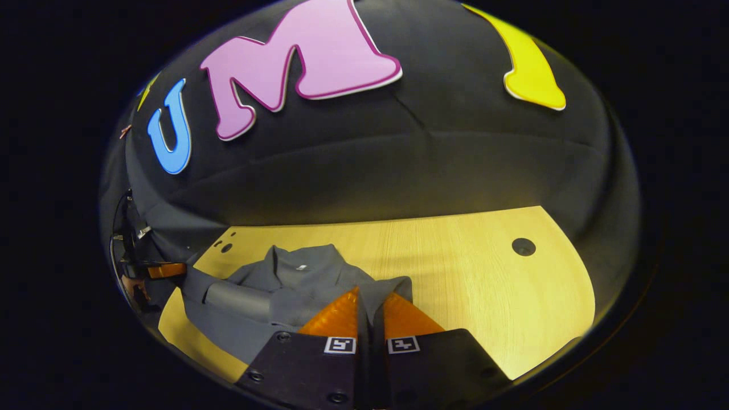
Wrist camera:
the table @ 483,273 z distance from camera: 24.4 centimeters
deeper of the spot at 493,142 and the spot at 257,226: The spot at 257,226
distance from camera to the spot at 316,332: 7.2 centimeters
